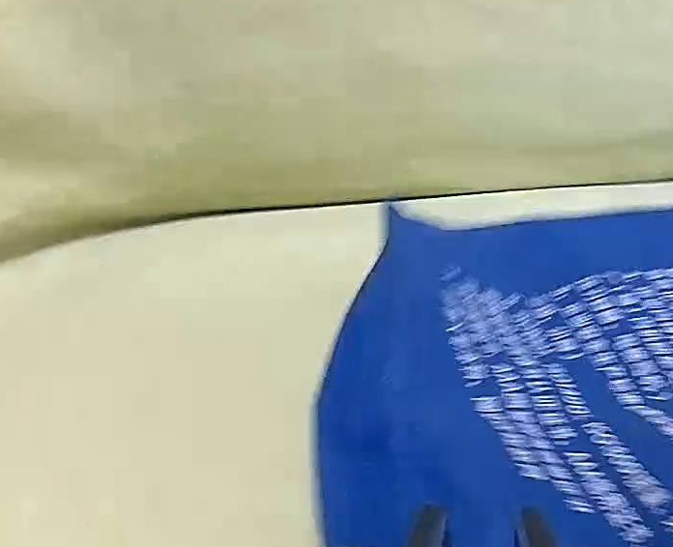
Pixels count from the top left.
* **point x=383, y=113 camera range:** 48.6 centimeters
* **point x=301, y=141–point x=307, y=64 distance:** 5.5 centimeters
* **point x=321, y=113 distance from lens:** 48.4 centimeters
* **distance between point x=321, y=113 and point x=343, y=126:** 1.8 centimeters
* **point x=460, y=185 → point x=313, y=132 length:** 11.7 centimeters
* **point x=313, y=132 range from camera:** 49.1 centimeters
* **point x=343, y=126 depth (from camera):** 48.9 centimeters
